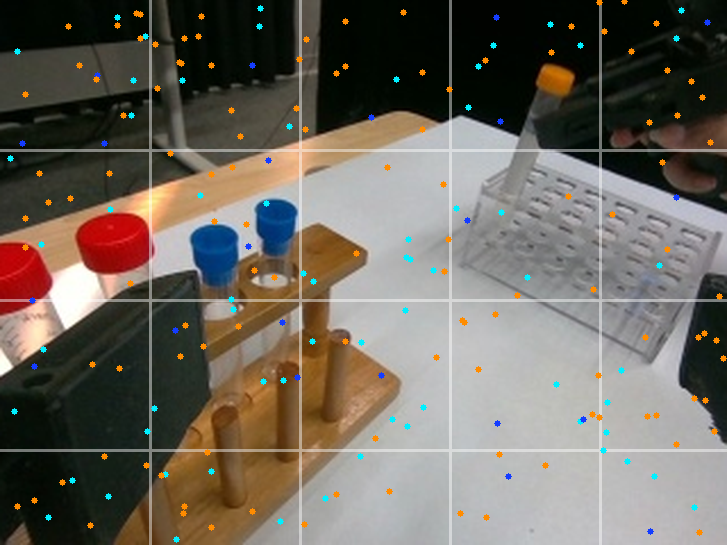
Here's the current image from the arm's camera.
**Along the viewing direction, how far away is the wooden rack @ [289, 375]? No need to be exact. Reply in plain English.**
It's roughly 20 centimetres from the lens.

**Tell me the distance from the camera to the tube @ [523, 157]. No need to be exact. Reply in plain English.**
Its depth is about 33 centimetres.

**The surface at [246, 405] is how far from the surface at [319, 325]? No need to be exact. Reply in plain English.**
About 5 centimetres, straight-line.

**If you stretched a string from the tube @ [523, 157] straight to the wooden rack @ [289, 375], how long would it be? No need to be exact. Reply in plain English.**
It's about 23 centimetres.

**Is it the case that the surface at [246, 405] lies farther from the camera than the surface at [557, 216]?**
No

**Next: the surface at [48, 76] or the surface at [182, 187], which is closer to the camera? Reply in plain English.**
That's the surface at [182, 187].

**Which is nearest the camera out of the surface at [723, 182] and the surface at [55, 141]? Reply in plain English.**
The surface at [723, 182].

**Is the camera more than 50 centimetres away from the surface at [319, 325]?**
No

